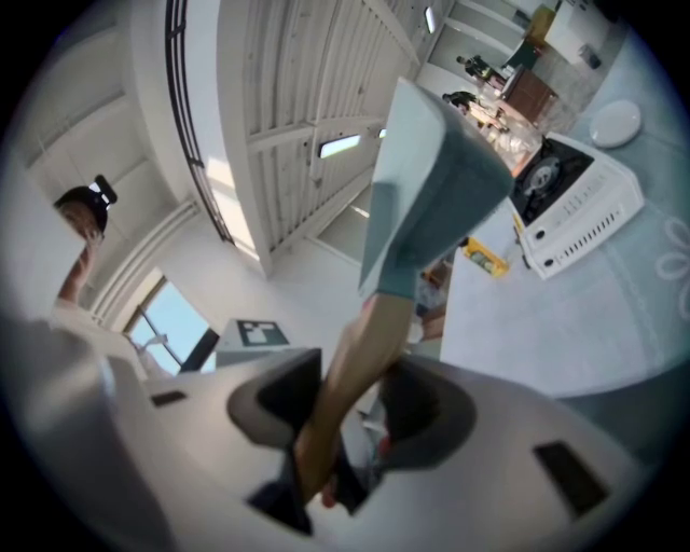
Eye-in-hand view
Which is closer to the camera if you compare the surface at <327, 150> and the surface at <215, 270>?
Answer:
Between the surface at <327, 150> and the surface at <215, 270>, the one that comes first in depth is the surface at <327, 150>.
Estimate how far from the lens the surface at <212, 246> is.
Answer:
The surface at <212, 246> sits 8.8 feet from the camera.
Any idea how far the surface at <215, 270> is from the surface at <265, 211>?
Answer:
The straight-line distance between the surface at <215, 270> and the surface at <265, 211> is 5.1 feet.
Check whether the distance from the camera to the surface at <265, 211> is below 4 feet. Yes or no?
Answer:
no
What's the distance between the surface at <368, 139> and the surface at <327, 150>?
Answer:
Going straight from the surface at <368, 139> to the surface at <327, 150> covers 9.3 feet.
